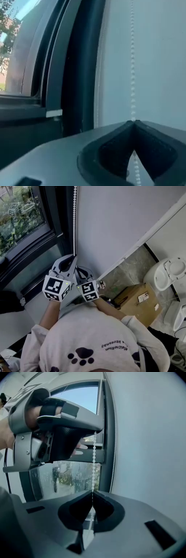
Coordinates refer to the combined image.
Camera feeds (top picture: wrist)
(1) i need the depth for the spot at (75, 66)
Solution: 19.4 cm
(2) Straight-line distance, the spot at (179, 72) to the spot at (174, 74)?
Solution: 1.0 cm
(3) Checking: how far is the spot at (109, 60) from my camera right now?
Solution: 19.2 cm
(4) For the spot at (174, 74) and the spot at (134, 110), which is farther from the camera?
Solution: The spot at (134, 110)
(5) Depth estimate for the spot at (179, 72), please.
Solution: 11.4 cm
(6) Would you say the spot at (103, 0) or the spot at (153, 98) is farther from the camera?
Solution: The spot at (103, 0)
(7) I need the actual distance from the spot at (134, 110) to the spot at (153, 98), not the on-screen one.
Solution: 4.0 cm
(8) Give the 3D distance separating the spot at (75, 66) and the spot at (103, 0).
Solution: 19.5 cm
